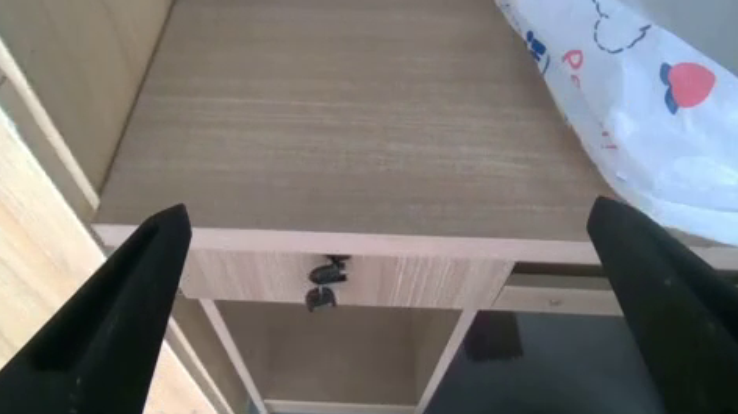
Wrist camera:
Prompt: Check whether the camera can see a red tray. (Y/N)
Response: N

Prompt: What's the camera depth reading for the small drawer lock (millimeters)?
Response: 412

